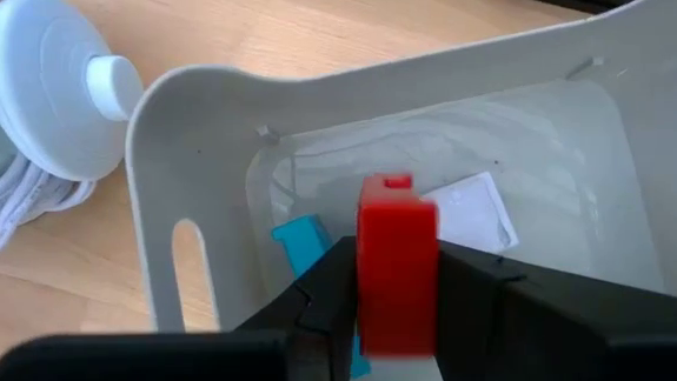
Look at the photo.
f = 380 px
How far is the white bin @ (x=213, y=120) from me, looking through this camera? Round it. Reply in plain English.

13 cm from the camera.

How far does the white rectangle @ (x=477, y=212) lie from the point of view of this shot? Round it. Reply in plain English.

Approximately 16 cm.

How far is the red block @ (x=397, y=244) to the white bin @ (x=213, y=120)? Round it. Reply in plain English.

Best guess: 8 cm.

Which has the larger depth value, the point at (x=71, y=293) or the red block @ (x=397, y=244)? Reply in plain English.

It would be the point at (x=71, y=293).

